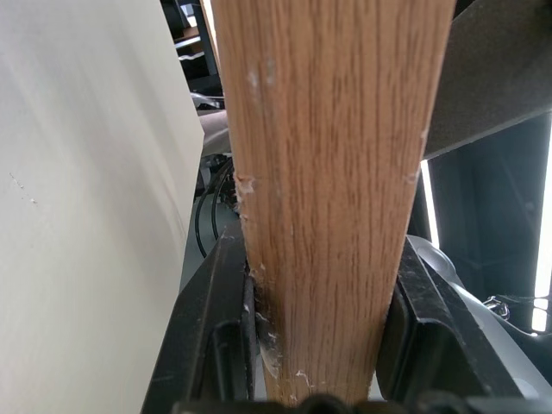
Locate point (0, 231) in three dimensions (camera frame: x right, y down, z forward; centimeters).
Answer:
(-12.4, 1.1, 15.2)

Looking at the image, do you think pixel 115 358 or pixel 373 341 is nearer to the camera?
pixel 373 341

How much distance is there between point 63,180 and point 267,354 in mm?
184

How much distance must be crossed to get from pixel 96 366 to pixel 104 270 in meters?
0.060

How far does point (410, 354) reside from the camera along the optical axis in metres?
0.061

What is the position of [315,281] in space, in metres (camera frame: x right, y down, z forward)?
(0.007, 0.013, 0.060)

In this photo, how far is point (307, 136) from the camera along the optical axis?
0.049m

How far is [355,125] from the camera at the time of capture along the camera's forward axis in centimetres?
4.9

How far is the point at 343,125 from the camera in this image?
48 millimetres

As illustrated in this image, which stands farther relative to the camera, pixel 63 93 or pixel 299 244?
pixel 63 93

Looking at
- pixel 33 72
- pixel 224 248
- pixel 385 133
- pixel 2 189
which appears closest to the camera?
pixel 385 133

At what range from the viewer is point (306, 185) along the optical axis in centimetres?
5.2

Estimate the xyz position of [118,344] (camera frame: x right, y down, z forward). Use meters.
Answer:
(-0.102, 0.088, 0.217)

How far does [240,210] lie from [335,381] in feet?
0.156

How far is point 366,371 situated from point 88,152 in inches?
9.13

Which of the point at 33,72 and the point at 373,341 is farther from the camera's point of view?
the point at 33,72

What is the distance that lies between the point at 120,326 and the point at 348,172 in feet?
0.735

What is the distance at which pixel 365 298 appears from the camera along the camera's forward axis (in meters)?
0.063

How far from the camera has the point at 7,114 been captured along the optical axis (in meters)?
0.170

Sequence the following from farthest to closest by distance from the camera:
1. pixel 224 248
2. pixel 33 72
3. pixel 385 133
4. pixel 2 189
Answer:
pixel 33 72, pixel 2 189, pixel 224 248, pixel 385 133

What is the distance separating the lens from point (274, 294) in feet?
0.207

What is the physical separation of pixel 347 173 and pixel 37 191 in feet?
0.618

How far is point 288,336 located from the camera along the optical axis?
69mm
